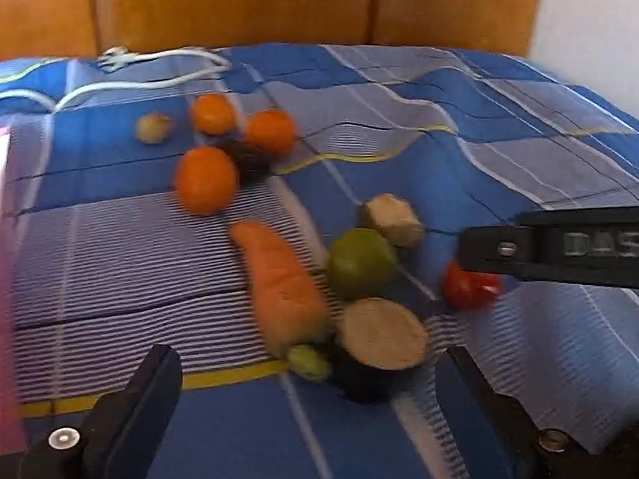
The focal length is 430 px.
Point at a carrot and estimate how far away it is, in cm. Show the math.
Position in the image: (279, 288)
Edge pixels: (250, 292), (309, 272)
Span in pixels = √((309 − 250)² + (292 − 272)²) = 62 px
Physical span ≈ 2.6 cm
Depth = focal length × physical span ÷ span in pixels = 430 × 2.6 ÷ 62 = 18.0 cm
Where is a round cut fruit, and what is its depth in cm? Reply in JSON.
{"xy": [381, 342], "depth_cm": 15.0}
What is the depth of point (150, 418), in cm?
8.5
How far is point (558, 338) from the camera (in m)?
0.181
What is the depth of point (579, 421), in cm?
14.5
